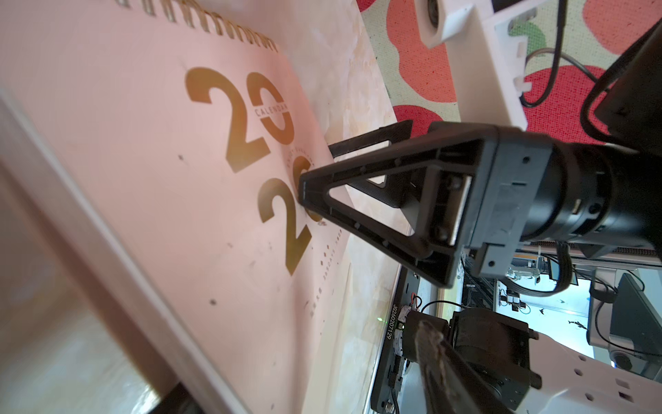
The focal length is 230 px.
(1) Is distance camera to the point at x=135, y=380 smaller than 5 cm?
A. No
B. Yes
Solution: A.
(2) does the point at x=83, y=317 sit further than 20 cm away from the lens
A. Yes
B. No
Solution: B.
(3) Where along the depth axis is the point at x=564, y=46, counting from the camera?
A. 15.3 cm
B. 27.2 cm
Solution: B.
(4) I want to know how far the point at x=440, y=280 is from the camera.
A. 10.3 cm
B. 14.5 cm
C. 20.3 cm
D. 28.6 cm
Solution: A.
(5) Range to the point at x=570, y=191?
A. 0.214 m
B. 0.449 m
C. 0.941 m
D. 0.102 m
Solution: D.
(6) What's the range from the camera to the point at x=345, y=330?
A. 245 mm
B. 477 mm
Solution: A.
